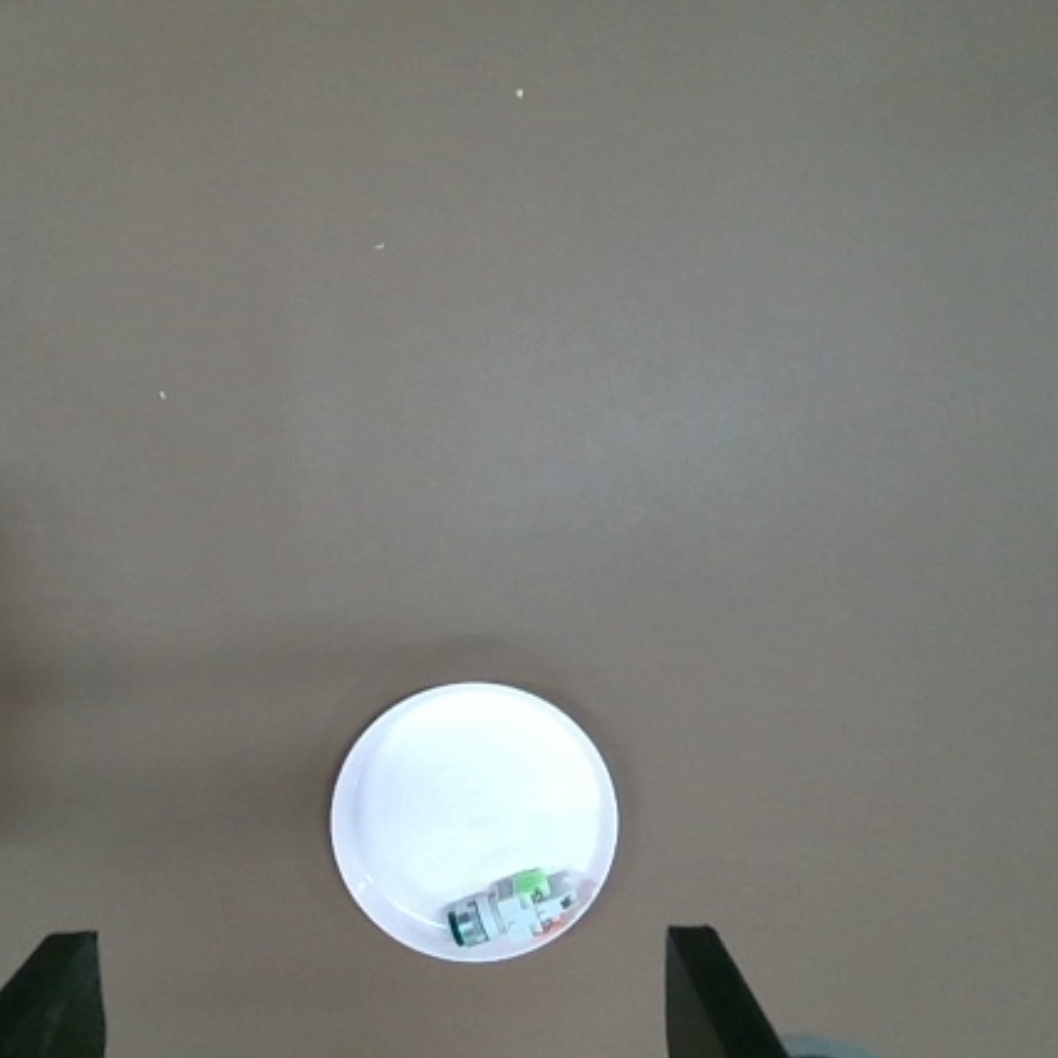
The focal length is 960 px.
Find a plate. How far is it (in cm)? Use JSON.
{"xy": [472, 786], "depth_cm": 62.4}
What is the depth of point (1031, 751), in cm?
62.4
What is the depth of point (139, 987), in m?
0.65
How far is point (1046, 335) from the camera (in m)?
0.60
